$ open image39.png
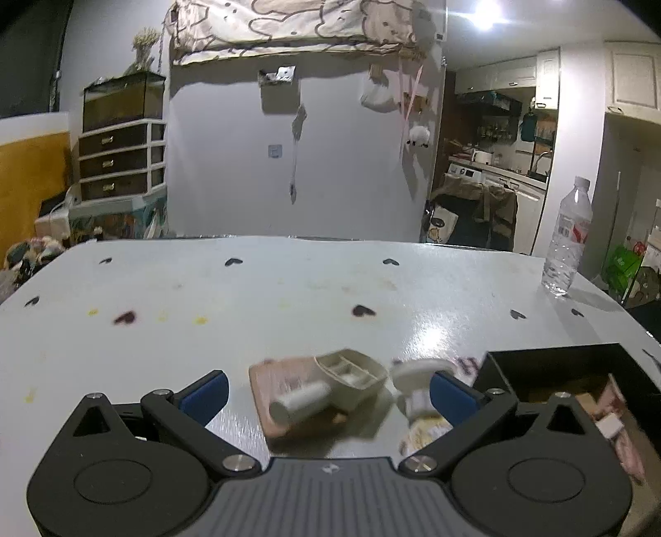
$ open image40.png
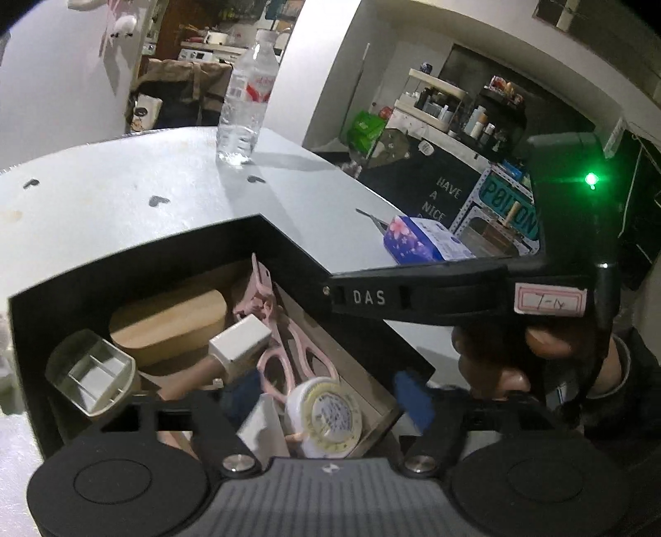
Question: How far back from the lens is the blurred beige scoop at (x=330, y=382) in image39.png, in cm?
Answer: The blurred beige scoop at (x=330, y=382) in image39.png sits 21.3 centimetres from the camera.

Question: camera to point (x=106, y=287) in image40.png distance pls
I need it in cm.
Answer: From where the picture was taken, point (x=106, y=287) in image40.png is about 15.7 centimetres away.

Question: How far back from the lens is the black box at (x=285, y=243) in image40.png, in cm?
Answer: Along the camera's viewing axis, the black box at (x=285, y=243) in image40.png is 22.0 centimetres out.

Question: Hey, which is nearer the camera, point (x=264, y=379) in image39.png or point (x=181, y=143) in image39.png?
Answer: Looking at point (x=264, y=379) in image39.png and point (x=181, y=143) in image39.png, what sits nearer the lens is point (x=264, y=379) in image39.png.

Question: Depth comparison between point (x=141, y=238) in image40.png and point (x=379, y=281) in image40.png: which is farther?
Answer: Measured from the camera, the farther of point (x=141, y=238) in image40.png and point (x=379, y=281) in image40.png is point (x=141, y=238) in image40.png.

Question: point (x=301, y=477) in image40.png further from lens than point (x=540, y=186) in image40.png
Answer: No.

